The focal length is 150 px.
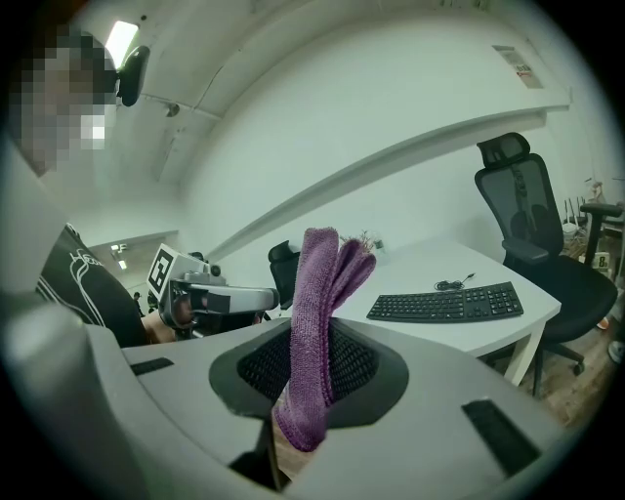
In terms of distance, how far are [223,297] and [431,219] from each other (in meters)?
1.302

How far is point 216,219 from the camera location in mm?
1837

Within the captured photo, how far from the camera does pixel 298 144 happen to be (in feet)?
3.682

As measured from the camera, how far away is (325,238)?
10.7 cm

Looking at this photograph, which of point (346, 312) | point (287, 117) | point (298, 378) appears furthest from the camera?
point (287, 117)

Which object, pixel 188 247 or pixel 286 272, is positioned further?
pixel 188 247

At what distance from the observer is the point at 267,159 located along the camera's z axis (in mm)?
1292

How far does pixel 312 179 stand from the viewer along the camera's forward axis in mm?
1134

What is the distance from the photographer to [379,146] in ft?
2.832

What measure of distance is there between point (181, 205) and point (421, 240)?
3.768 metres

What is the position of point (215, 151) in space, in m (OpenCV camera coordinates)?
(-1.326, -1.332, 1.617)

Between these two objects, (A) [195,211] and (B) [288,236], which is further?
(A) [195,211]

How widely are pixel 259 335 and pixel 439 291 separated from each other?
22.55 inches

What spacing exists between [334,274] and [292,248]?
142.8 cm

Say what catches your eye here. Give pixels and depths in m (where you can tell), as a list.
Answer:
- cloth (318,332): 0.086 m
- keyboard (447,303)

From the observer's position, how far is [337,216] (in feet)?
4.104

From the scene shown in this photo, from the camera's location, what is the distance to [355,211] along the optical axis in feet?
3.848

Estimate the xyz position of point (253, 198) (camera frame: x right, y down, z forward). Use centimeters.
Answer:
(-60.8, -51.8, 145.9)
